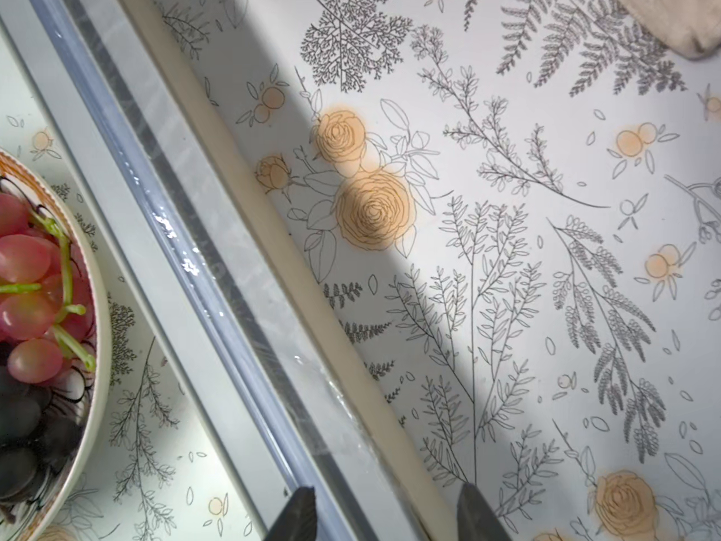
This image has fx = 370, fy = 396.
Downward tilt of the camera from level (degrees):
79
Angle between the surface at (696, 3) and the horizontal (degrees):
36
